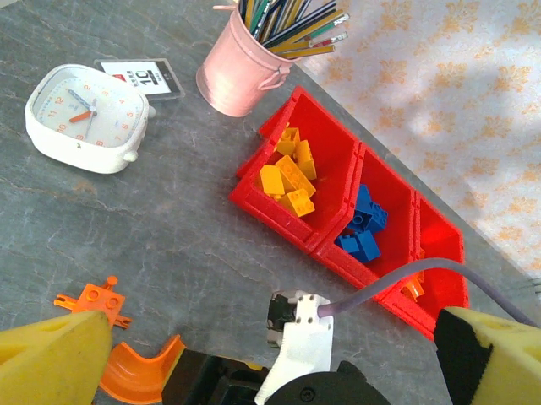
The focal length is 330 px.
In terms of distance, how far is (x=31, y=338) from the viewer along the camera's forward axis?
0.074m

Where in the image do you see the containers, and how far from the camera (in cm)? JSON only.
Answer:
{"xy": [435, 245], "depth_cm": 54.9}

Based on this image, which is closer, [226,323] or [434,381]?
[226,323]

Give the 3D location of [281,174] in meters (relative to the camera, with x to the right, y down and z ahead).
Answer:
(0.020, -0.037, 0.427)

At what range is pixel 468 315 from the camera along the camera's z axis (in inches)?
3.26

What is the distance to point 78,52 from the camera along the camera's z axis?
0.359 metres

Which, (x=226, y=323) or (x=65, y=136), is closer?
(x=65, y=136)

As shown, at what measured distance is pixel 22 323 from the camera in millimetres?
242

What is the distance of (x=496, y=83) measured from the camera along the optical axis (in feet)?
1.826

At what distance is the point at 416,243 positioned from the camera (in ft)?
1.446

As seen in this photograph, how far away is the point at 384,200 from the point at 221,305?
31.1cm

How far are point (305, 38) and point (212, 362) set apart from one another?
0.358 m

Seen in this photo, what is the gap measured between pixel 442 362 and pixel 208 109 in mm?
404

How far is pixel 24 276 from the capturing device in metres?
0.254

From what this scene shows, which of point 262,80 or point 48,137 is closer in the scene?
point 48,137

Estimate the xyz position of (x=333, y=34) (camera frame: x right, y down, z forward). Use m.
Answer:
(0.117, -0.294, 0.574)

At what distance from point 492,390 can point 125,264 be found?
0.949ft

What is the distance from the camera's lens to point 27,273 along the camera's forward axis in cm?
25.5

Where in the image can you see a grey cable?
[393,277]
